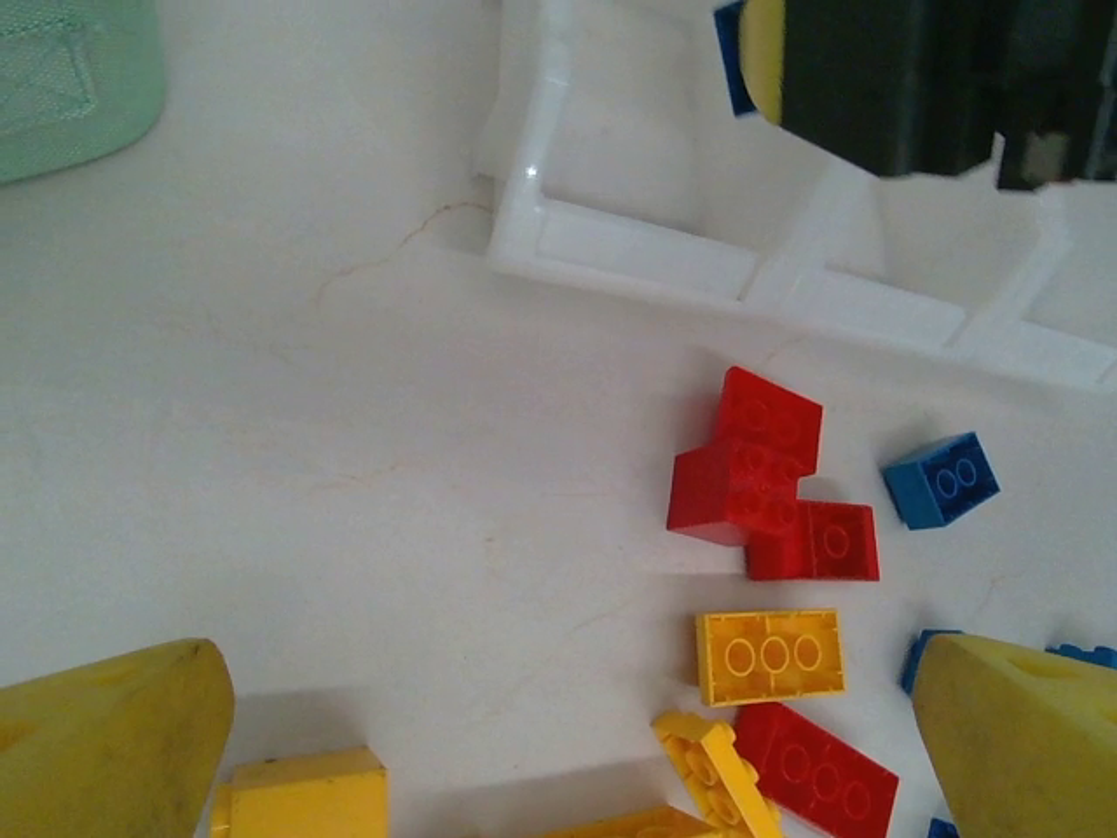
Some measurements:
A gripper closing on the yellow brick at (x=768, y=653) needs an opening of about 3.2 centimeters.
